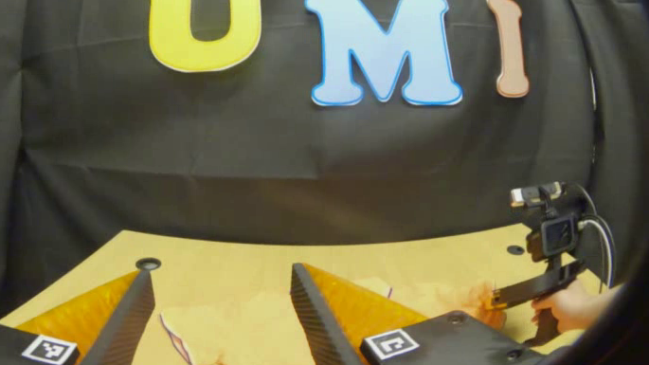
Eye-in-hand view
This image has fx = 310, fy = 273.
Between the spot at pixel (309, 189) and the spot at pixel (316, 74), how far is it?
1: 31 centimeters 2: 58 centimeters 3: 17 centimeters

1

Find the real distance, not the image one, between the spot at pixel (192, 114) and the spot at pixel (372, 171).
1: 48 centimeters 2: 33 centimeters

1

what is distance of the spot at pixel (399, 236) to the camera
1: 80 centimeters 2: 49 centimeters

1

i need the depth for the spot at pixel (316, 74)
1: 122 centimeters 2: 68 centimeters 3: 38 centimeters 4: 219 centimeters

2

Please determine how far apart the spot at pixel (399, 236) and the spot at pixel (248, 127) are.
1: 51 centimeters 2: 91 centimeters 3: 29 centimeters 4: 162 centimeters

1

Tell me the distance from the viewpoint to the spot at pixel (309, 189).
1: 42 centimeters 2: 74 centimeters 3: 131 centimeters

2

